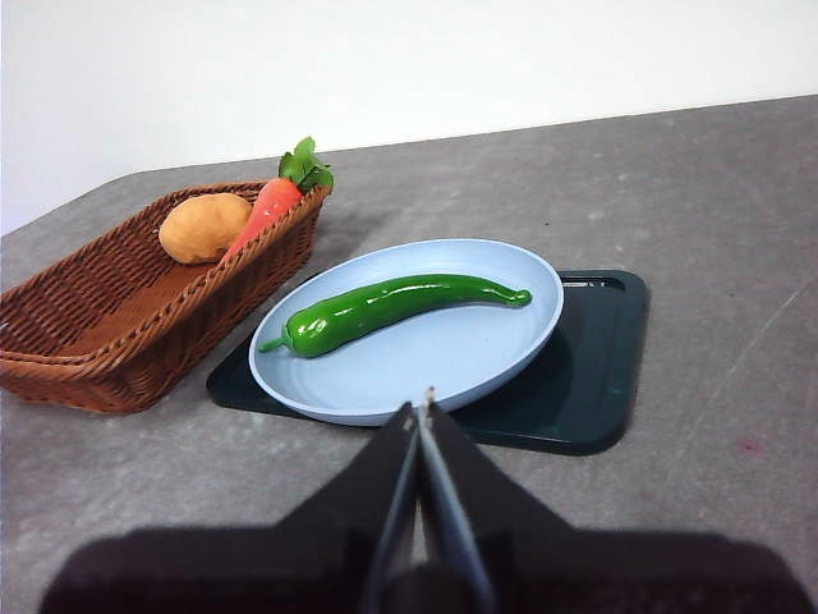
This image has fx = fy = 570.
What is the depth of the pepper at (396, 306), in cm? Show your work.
True size ≈ 14.6 cm
Edge pixels: (281, 334), (496, 282)
Size in the image = √((496 − 281)² + (334 − 282)²) = 221 px
Depth = focal length × true size / size in the image = 570 × 14.6 / 221 = 37.7 cm
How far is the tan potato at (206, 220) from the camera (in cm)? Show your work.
True size ≈ 7.8 cm
Edge pixels: (176, 260), (227, 193)
Size in the image = √((227 − 176)² + (260 − 193)²) = 84 px
Depth = focal length × true size / size in the image = 570 × 7.8 / 84 = 52.9 cm
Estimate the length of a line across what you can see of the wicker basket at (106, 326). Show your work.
True size ≈ 27.4 cm
Edge pixels: (9, 391), (325, 197)
Size in the image = √((325 − 9)² + (391 − 197)²) = 371 px
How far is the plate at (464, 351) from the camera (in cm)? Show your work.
True size ≈ 19.1 cm
Edge pixels: (249, 362), (562, 301)
Size in the image = √((562 − 249)² + (362 − 301)²) = 319 px
Depth = focal length × true size / size in the image = 570 × 19.1 / 319 = 34.1 cm
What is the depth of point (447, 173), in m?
0.657
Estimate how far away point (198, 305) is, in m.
0.379
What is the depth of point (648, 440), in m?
0.277
